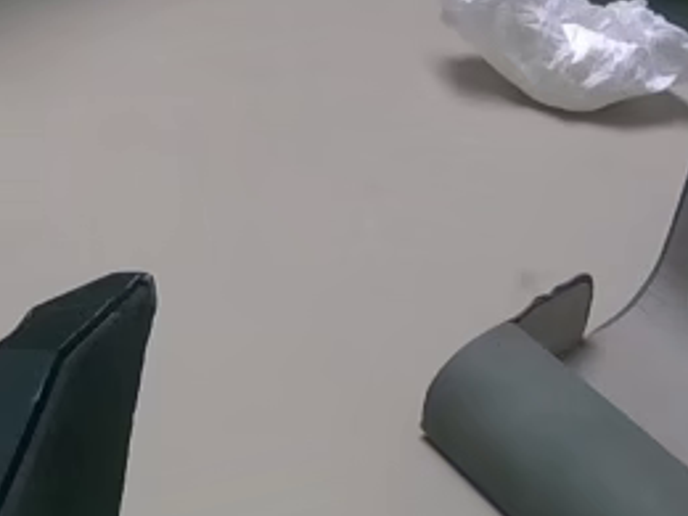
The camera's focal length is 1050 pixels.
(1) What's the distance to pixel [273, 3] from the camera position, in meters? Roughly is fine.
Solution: 0.38 m
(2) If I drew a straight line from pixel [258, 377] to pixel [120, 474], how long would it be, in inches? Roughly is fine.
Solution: 5 in
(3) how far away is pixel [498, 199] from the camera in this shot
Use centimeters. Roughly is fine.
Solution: 31 cm
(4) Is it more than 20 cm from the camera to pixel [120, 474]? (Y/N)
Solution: N
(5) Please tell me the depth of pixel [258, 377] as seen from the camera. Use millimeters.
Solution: 238 mm
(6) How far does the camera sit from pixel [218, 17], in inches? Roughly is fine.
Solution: 14 in
